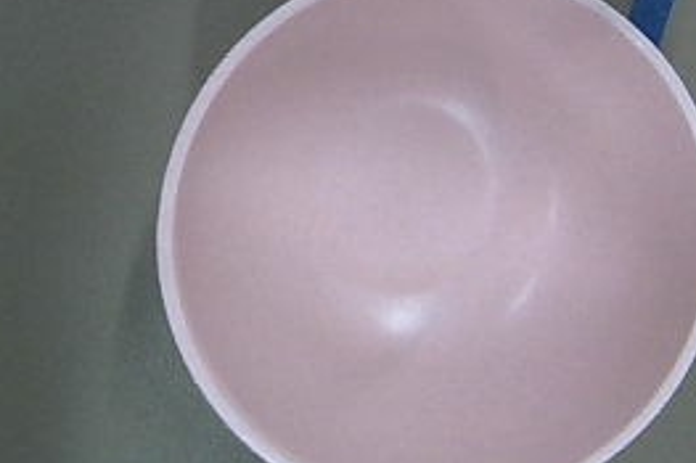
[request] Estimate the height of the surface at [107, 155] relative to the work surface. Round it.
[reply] roughly 0.00 m
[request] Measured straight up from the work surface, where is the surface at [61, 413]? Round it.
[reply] roughly 0.00 m
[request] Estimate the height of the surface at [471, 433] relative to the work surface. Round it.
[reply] roughly 0.04 m
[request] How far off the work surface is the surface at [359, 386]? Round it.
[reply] roughly 0.03 m
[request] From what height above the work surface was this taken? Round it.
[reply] roughly 0.32 m
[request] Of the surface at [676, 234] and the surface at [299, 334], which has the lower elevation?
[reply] the surface at [299, 334]
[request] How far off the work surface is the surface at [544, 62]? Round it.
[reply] roughly 0.03 m
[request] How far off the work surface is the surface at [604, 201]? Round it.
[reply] roughly 0.03 m
